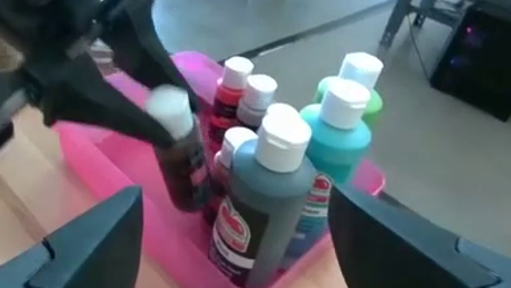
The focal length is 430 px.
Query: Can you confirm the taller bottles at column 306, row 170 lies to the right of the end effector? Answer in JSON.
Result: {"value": true}
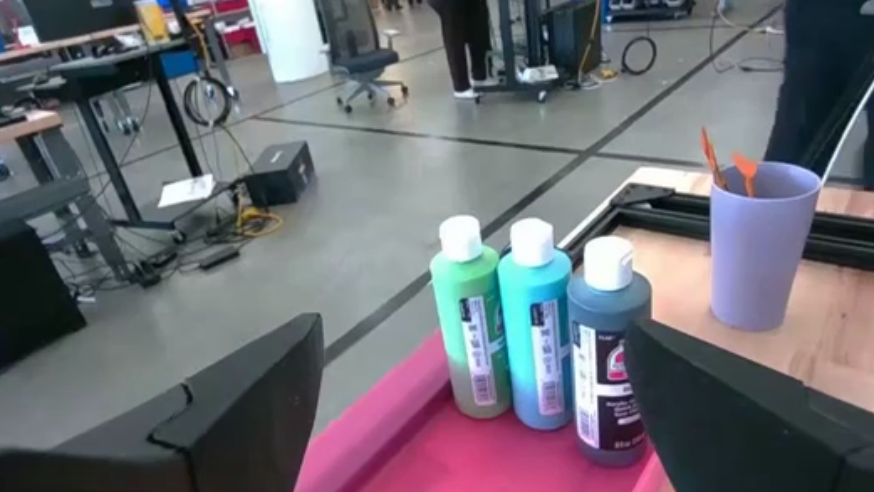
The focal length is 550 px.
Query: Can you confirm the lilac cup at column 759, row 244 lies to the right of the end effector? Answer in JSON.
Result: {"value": true}
